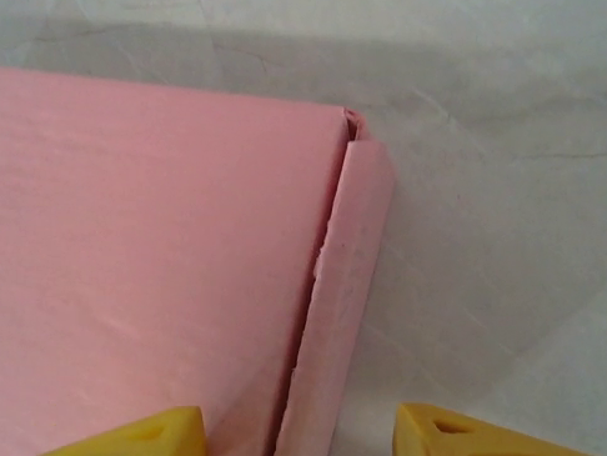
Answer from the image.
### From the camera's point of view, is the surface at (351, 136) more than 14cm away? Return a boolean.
false

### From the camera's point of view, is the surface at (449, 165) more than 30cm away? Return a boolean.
false

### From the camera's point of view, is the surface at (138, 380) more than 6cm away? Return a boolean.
true

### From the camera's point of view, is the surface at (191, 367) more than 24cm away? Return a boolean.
false

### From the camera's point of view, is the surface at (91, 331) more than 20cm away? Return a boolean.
false

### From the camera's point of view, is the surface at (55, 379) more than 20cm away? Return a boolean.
false

